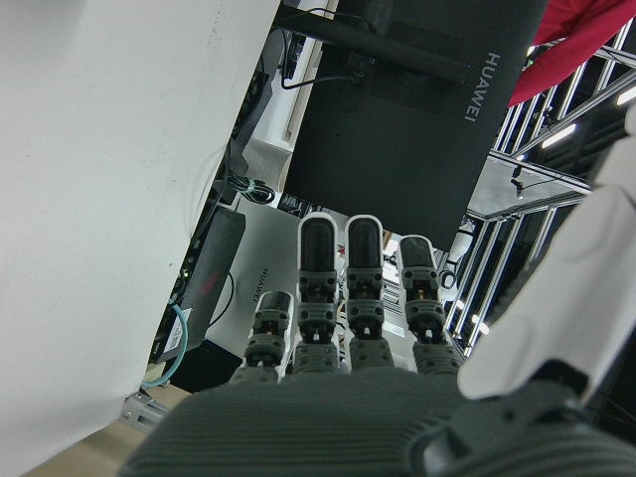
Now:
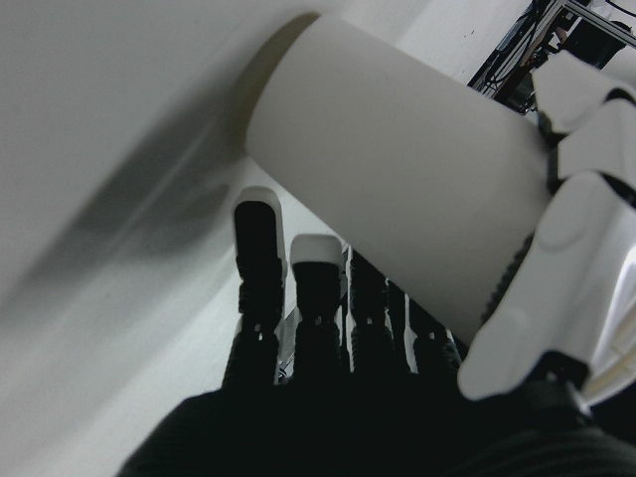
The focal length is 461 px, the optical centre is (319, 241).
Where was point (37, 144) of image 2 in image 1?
out of view
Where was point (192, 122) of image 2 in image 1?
out of view
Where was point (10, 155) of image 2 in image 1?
out of view
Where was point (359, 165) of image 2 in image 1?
out of view
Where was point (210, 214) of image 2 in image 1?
out of view
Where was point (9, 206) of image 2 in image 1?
out of view
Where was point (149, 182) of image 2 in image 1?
out of view
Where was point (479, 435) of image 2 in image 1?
on the gripper
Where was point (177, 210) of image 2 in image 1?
out of view
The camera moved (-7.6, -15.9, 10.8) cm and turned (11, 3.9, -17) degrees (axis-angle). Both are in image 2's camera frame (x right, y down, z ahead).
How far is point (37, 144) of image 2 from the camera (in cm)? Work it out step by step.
Match in image 1: out of view, so can't triangulate
Depth by eye: about 8.5 cm
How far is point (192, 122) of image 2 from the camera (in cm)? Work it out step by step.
Match in image 1: out of view, so can't triangulate
Depth by eye: about 12.3 cm
